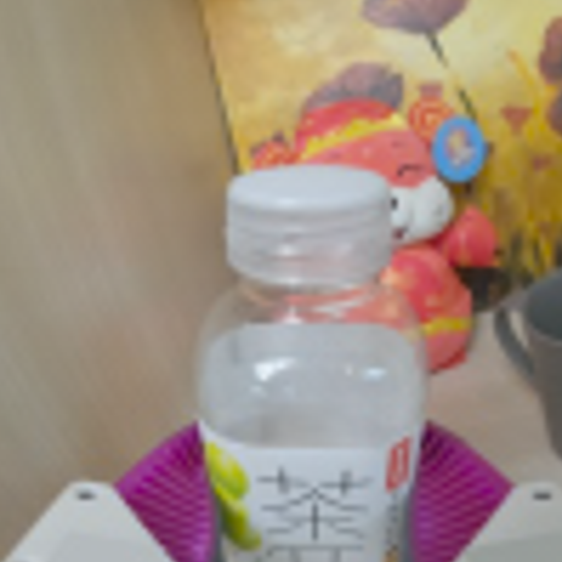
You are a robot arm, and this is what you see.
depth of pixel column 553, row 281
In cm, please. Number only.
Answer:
26.2
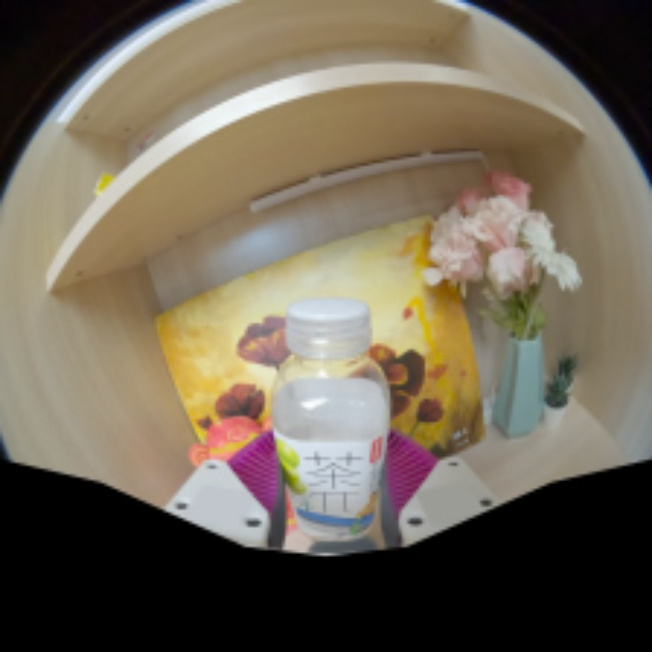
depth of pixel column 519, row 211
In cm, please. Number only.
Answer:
17.9
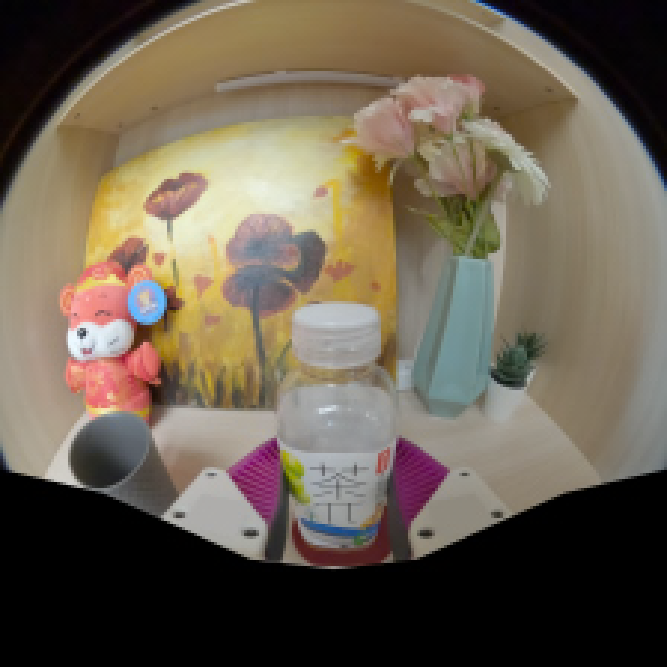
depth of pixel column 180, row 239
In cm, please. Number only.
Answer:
27.7
